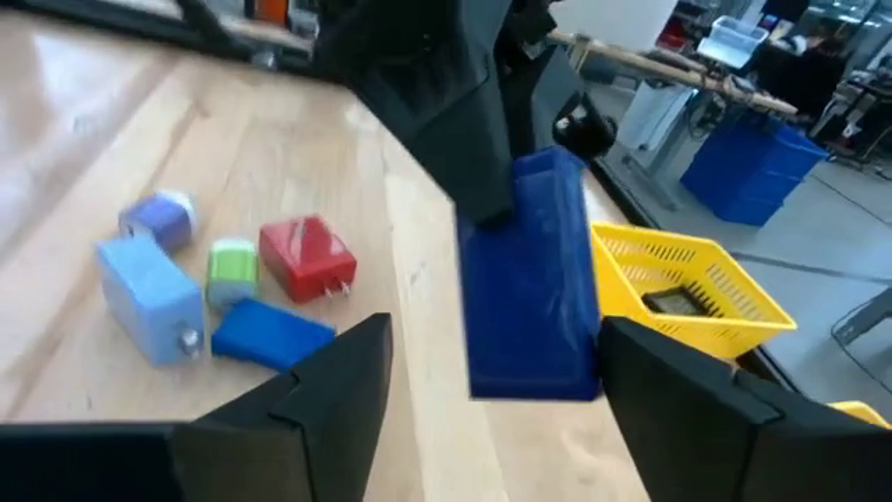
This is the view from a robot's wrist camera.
the blue block at (268, 336)/the light blue charger at (154, 294) closer to camera: The light blue charger.
direct distance the blue block at (268, 336)–the light blue charger at (154, 294): 6.2 cm.
the light blue charger at (154, 294) len: 7.7 cm.
